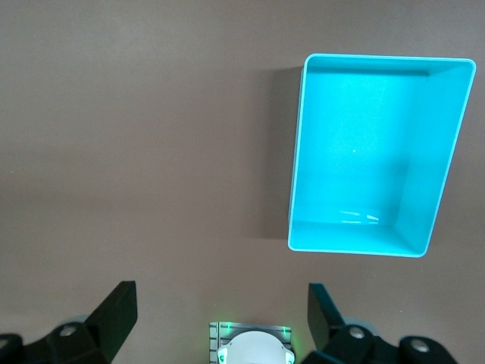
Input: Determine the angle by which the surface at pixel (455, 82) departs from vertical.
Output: 1°.
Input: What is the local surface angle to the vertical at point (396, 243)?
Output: 3°.
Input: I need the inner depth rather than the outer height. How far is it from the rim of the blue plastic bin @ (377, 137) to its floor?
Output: 10.8 cm.
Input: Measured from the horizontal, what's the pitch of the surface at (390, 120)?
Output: 1°.
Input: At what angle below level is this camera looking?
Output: 72°.
